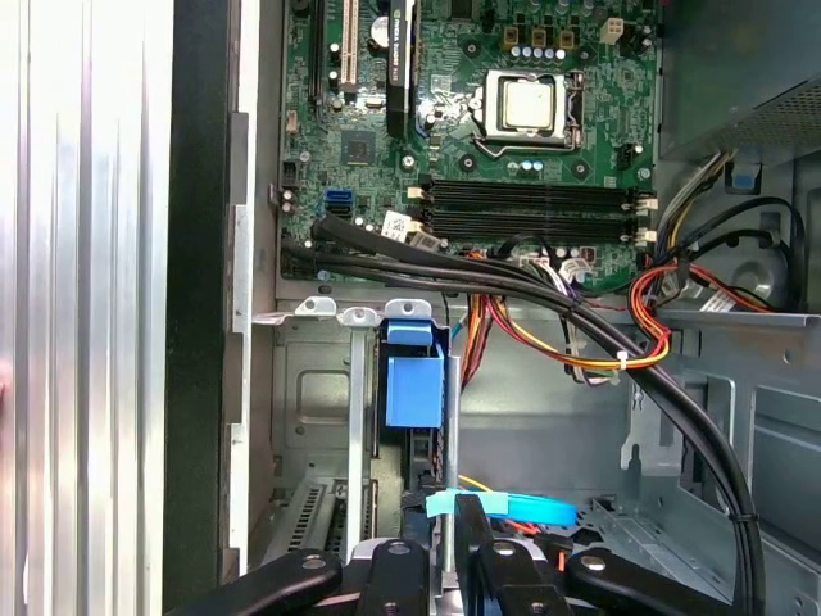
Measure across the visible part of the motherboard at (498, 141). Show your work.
True span: about 24.5 cm
Endpoints: (283, 137), (653, 144)
Span in the image = sqrt((653 - 283)^2 + (144 - 137)^2) = 370 px
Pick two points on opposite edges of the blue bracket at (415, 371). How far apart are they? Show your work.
True span: about 3.9 cm
Endpoints: (415, 321), (415, 426)
Span in the image = 426 - 321 = 105 px
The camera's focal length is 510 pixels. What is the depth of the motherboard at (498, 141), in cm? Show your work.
Depth = focal length * true span / span in the image = 510 * 24.5 / 370 = 33.8 cm
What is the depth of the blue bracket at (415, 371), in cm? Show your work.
Depth = focal length * true span / span in the image = 510 * 3.9 / 105 = 18.9 cm
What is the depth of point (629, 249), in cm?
33.9
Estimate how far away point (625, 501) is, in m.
0.355
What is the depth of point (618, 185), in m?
0.337
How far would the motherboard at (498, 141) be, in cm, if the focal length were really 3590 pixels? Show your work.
Depth = focal length * true span / span in the image = 3590 * 24.5 / 370 = 237.7 cm
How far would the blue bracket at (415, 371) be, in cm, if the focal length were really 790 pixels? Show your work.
Depth = focal length * true span / span in the image = 790 * 3.9 / 105 = 29.3 cm
